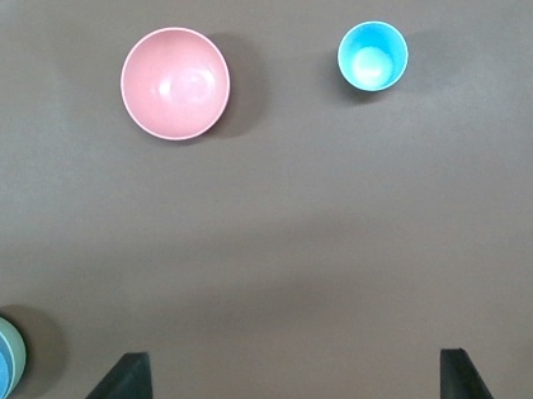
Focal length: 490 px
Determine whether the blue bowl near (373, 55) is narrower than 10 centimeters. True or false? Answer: True.
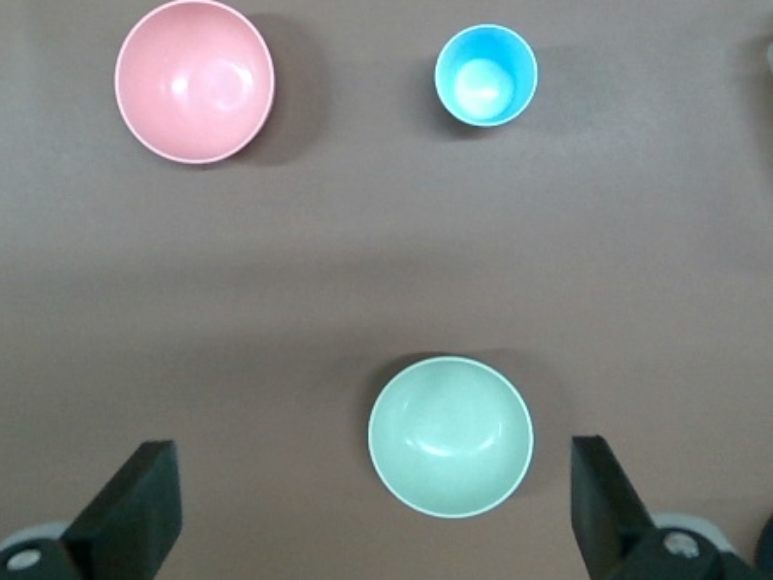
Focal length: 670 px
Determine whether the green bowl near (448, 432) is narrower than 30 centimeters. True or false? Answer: True.
